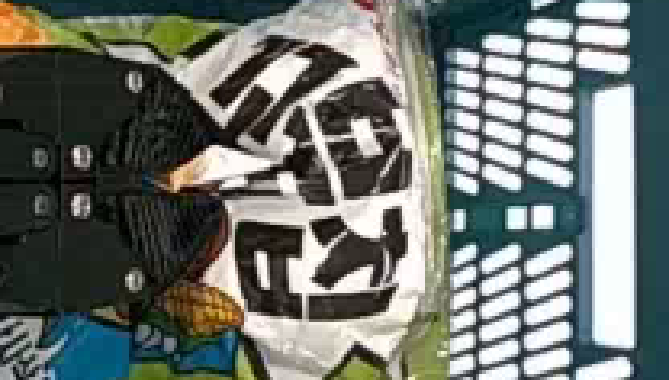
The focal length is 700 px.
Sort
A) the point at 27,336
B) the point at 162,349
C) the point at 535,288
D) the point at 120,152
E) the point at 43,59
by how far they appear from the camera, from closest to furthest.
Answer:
the point at 43,59
the point at 120,152
the point at 27,336
the point at 162,349
the point at 535,288

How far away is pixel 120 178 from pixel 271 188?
0.058 m

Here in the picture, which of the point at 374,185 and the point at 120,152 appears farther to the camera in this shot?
the point at 374,185

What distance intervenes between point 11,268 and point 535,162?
0.256 metres

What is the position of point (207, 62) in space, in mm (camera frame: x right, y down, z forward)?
(-39, -41, 231)

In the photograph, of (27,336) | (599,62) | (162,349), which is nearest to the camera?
(27,336)

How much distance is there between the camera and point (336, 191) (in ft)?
0.721

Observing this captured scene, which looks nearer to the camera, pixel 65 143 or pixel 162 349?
pixel 65 143

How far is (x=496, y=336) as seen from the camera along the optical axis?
0.354 meters

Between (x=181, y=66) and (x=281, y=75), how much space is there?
1.44 inches

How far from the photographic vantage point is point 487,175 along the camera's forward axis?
0.368 m

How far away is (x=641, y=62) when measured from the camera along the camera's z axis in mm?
269

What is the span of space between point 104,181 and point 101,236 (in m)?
0.012

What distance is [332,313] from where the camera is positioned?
22.6 centimetres

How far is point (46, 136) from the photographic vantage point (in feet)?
0.475

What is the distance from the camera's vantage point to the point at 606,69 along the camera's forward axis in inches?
11.37

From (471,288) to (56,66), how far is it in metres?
0.275

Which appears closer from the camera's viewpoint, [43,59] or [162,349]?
[43,59]

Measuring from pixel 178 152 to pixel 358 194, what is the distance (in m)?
0.059

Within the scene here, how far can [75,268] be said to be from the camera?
15.3 cm

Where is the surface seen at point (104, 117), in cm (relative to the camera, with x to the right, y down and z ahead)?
(-5.0, -1.6, 16.2)

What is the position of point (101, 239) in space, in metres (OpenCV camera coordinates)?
(-0.050, 0.011, 0.161)

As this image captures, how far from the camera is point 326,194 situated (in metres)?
0.219
